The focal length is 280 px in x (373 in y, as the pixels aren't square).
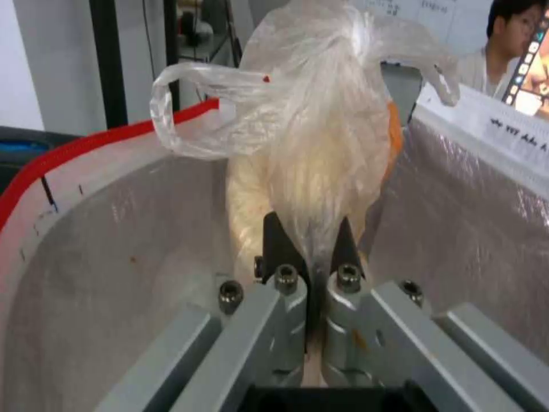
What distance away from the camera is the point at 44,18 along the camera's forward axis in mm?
593

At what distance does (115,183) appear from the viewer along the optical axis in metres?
0.181

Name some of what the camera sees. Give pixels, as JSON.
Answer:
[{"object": "clear bag", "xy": [315, 131]}]

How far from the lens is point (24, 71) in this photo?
0.575m

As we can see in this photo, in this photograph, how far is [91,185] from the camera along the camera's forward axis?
17.3 centimetres

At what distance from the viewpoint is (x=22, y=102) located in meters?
0.600

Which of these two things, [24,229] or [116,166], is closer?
[24,229]

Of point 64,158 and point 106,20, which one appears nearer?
point 64,158

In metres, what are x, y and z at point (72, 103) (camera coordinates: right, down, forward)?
(-0.509, -0.199, 0.701)

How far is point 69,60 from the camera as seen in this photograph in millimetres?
676

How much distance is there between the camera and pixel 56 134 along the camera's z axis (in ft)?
2.047

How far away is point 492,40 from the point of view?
4.973 ft

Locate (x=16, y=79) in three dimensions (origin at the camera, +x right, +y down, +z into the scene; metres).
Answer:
(-0.538, -0.202, 0.582)

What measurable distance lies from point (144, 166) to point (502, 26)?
1.949 m

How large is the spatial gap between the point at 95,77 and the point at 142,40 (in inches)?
10.36

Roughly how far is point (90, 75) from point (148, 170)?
74.2cm

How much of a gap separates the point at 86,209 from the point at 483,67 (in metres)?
2.008
